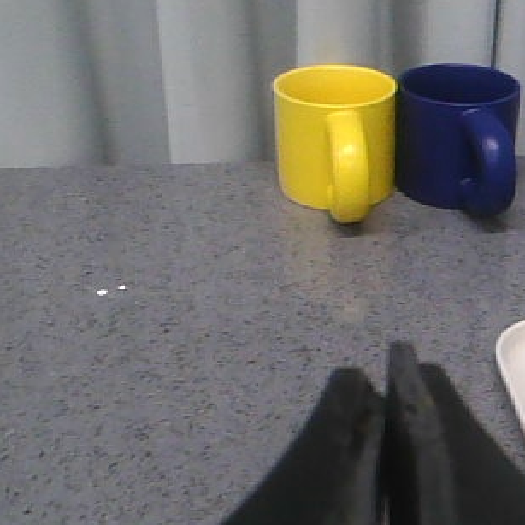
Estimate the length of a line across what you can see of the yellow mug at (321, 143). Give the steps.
Actual size ≈ 8.3 cm
Opposite edges: (277, 143), (394, 143)
Size in pixels = 394 − 277 = 117 px
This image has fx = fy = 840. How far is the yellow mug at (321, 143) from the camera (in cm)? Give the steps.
Depth = focal length × actual size ÷ size in pixels = 840 × 8.3 ÷ 117 = 59.6 cm
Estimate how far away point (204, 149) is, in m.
0.666
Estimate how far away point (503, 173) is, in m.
0.550
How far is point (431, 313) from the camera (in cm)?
48.7
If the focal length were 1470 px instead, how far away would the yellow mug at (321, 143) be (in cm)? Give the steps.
Depth = focal length × actual size ÷ size in pixels = 1470 × 8.3 ÷ 117 = 104.3 cm
